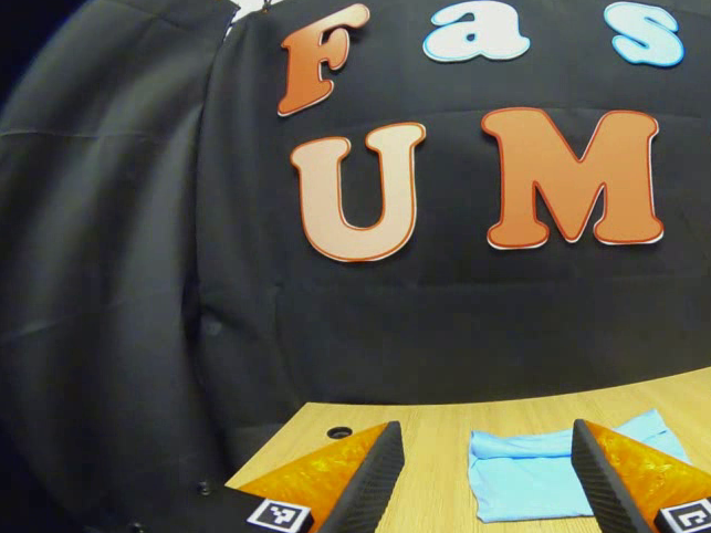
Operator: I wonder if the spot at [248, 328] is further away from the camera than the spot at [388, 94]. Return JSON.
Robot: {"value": true}
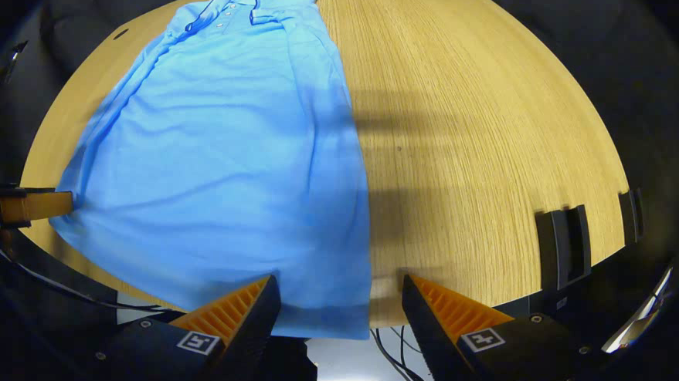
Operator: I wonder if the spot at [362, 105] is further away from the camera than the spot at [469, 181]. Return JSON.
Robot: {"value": true}
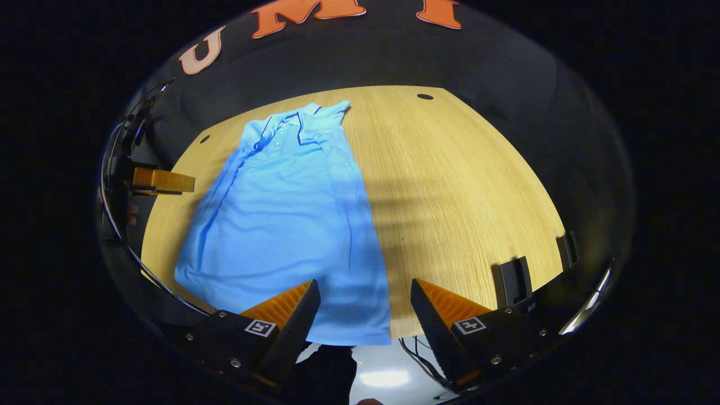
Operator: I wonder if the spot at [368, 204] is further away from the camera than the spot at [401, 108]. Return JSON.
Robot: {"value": false}
